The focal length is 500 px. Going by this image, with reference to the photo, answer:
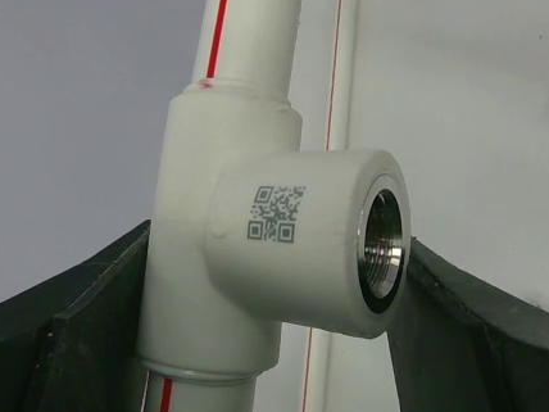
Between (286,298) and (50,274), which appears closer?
(286,298)

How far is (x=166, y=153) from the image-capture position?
0.12m

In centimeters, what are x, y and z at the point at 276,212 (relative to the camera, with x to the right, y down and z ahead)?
(0.0, 0.1, 9.8)

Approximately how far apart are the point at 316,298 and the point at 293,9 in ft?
0.24

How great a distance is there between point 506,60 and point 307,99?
21.9 centimetres

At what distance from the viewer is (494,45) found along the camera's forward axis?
466 mm

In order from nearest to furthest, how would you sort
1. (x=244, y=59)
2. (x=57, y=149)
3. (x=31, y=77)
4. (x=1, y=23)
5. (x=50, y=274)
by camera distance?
(x=244, y=59) < (x=1, y=23) < (x=31, y=77) < (x=57, y=149) < (x=50, y=274)

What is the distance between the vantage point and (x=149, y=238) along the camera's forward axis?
128mm

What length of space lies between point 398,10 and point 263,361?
1.656ft

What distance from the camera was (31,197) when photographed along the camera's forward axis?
50.0 cm

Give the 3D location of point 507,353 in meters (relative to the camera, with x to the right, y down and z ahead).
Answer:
(0.031, 0.019, 0.067)

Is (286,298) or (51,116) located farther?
(51,116)

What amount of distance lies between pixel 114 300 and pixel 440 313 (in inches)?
2.51

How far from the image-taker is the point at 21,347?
0.07 m

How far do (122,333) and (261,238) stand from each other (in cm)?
3.8

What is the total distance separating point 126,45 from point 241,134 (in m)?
0.44

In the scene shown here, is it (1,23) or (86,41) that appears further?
(86,41)

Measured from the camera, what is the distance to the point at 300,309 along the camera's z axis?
100 mm

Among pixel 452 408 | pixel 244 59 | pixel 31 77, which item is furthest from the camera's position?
pixel 31 77

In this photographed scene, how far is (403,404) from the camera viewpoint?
122mm

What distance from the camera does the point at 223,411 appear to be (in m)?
0.11

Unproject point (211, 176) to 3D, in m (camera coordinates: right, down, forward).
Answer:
(-0.014, -0.007, 0.110)

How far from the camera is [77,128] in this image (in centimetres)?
50.4
